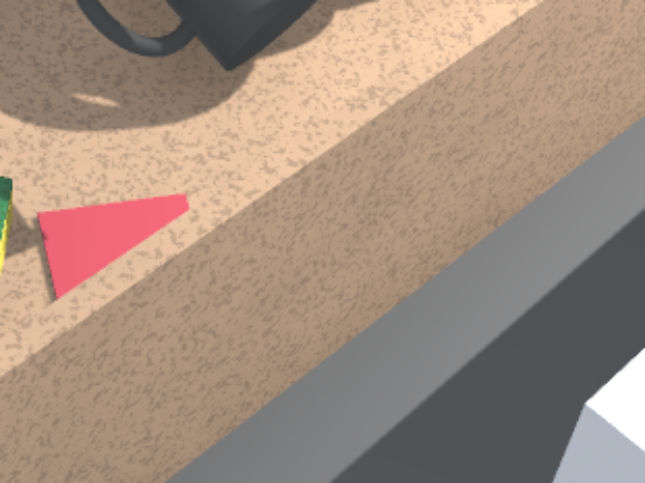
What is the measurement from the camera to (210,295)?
2.523 feet

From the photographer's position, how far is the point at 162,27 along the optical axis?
1.022 metres

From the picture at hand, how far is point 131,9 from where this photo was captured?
40.45 inches

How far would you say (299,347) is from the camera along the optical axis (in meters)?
0.876

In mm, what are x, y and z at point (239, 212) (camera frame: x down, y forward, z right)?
(-11, 740, -31)

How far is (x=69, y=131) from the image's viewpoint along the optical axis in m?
0.972

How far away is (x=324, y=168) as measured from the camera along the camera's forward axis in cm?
77.2

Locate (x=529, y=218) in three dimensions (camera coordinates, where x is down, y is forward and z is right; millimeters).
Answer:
(-11, 977, 101)

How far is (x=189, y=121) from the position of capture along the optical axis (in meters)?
0.985

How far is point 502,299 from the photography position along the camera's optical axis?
944mm

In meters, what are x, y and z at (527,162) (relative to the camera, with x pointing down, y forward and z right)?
(-0.037, 0.942, 0.097)

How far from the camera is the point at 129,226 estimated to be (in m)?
0.936
